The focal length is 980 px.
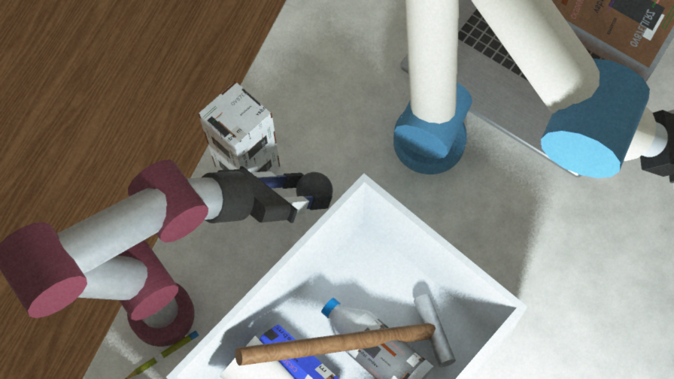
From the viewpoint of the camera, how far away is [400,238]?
4.884ft

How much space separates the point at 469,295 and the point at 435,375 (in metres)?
0.13

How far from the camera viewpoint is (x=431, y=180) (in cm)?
159.9

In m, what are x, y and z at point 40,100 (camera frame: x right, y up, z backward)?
(-0.775, 0.233, -2.550)

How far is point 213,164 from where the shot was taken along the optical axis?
1.61 metres

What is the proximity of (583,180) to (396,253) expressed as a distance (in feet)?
1.09

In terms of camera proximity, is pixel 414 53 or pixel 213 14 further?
pixel 213 14

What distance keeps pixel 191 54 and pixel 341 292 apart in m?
1.26

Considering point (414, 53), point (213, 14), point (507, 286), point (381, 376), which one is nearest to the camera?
point (414, 53)

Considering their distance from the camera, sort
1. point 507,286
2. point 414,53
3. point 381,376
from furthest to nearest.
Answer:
point 507,286, point 381,376, point 414,53

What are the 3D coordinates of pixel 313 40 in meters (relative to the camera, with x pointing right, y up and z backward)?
(-0.041, 0.259, -1.702)

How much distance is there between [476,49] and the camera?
5.501ft

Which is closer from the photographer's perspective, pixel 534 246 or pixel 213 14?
pixel 534 246

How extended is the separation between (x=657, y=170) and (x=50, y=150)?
1731mm

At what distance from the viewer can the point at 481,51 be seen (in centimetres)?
167.5

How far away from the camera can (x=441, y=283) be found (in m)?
1.51

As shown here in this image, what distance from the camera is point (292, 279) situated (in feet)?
4.76

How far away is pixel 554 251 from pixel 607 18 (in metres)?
0.40

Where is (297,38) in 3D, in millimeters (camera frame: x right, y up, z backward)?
(-69, 263, -1704)

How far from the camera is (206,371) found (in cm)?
140.9

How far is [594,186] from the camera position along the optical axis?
1.59 metres

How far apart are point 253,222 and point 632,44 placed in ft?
2.29
